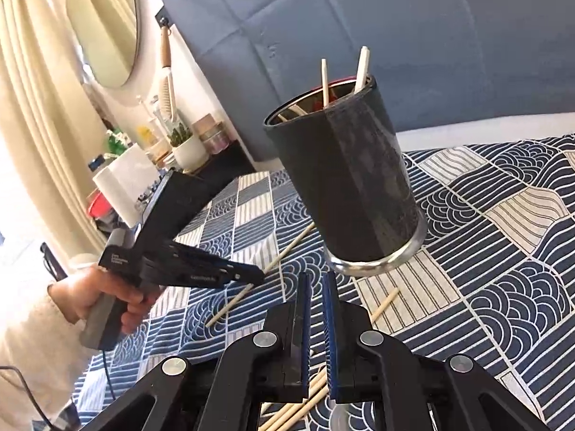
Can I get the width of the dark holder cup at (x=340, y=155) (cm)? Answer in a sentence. To fit around the dark holder cup at (x=340, y=155), the fingers should spread 9.7cm.
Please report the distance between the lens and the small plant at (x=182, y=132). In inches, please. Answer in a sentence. The distance from the camera to the small plant at (x=182, y=132) is 25.8in.
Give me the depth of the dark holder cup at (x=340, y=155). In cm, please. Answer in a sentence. The range from the camera to the dark holder cup at (x=340, y=155) is 21.6cm.
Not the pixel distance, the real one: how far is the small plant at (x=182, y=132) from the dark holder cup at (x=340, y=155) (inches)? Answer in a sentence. The vector from the small plant at (x=182, y=132) to the dark holder cup at (x=340, y=155) has a length of 22.6in.
